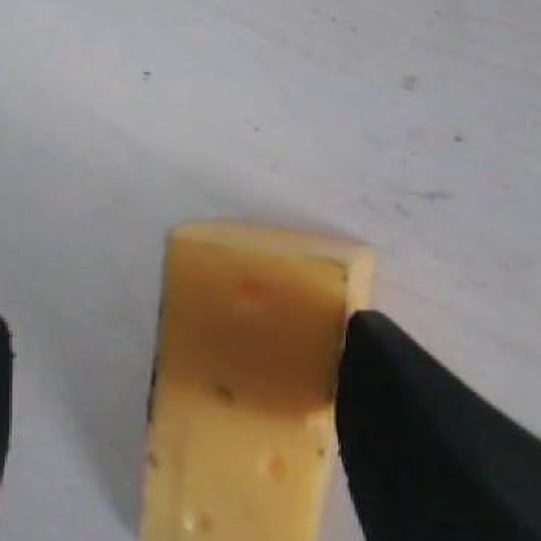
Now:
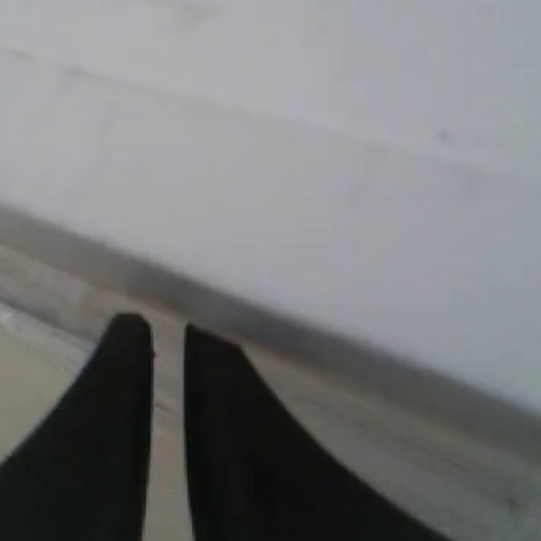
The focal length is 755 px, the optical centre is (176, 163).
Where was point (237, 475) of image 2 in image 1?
on the gripper
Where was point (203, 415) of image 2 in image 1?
on the gripper
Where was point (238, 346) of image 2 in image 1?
on the gripper
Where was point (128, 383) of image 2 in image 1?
on the gripper
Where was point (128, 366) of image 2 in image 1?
on the gripper
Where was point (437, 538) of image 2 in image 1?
on the gripper
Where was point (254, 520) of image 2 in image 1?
on the gripper
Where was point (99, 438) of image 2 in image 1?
on the gripper
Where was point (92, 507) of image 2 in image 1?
on the gripper
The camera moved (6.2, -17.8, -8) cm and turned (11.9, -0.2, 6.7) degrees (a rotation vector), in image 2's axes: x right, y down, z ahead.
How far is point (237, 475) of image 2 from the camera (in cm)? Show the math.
Match in image 1: it moves with the camera, so can't triangulate
Depth ≈ 7.7 cm
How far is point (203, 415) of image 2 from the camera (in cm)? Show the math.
Match in image 1: it moves with the camera, so can't triangulate
Depth ≈ 9.8 cm
